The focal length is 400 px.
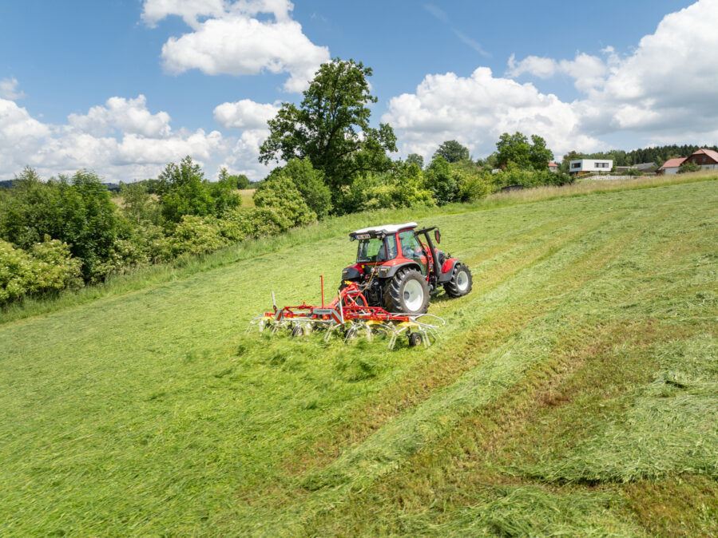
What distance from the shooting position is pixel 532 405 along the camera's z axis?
4.07 m

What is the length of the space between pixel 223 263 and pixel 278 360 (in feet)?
47.8

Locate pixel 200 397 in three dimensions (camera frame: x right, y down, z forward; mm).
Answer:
(-2117, 1727, 5393)

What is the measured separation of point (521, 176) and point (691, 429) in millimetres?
55790

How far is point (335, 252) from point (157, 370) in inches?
478

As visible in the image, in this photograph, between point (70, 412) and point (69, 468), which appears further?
point (70, 412)

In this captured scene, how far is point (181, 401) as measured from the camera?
5.34 meters

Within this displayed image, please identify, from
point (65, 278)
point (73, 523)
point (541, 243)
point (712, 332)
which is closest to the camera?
point (73, 523)

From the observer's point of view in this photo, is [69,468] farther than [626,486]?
Yes

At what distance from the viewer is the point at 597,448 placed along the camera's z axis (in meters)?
3.16

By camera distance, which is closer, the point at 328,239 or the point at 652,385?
the point at 652,385

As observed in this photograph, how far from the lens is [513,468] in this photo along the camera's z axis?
322cm

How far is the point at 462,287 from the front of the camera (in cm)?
899

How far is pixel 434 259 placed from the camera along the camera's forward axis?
8.54m

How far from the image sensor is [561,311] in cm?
657

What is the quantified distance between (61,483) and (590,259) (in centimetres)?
1110

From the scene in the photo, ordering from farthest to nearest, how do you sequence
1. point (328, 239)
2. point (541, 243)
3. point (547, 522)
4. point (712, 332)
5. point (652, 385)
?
point (328, 239), point (541, 243), point (712, 332), point (652, 385), point (547, 522)

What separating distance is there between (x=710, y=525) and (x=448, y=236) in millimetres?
16649

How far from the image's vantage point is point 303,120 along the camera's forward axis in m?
38.0

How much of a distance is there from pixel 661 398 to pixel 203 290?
13.5m

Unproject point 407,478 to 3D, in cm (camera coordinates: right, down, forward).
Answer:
(40, 173, 332)

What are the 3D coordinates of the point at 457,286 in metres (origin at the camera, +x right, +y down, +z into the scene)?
(2.14, 0.39, 8.77)

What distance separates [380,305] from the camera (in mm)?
7496
